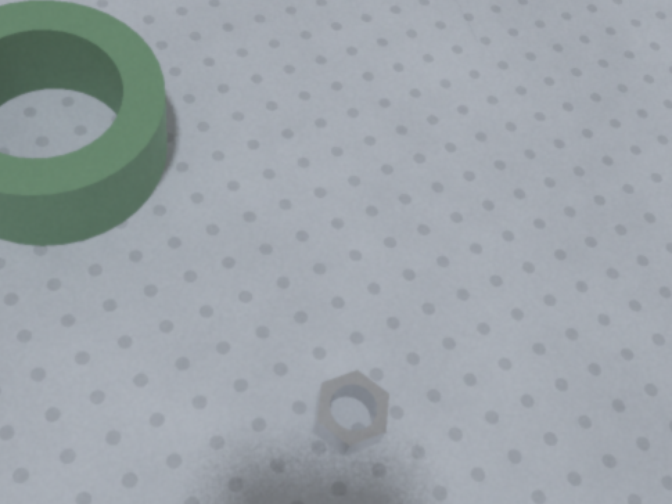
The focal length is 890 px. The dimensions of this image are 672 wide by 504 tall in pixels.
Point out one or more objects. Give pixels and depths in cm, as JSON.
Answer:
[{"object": "nut", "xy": [365, 395], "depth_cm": 16.9}]

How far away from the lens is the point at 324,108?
0.675ft

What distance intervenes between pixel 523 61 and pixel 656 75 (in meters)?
0.035

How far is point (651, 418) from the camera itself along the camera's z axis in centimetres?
18.0

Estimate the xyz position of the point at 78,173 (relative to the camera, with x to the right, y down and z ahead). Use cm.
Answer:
(-4.8, -1.5, 16.5)

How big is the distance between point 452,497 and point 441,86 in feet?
0.321

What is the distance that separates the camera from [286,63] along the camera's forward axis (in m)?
0.211

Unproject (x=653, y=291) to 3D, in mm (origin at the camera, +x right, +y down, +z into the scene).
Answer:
(68, 9, 195)

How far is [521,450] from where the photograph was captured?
17.2cm

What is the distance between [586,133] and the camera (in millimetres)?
214

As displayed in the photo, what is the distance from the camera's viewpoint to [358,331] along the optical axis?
0.179 metres

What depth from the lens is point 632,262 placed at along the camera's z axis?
0.197 metres

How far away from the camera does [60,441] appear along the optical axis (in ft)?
0.524
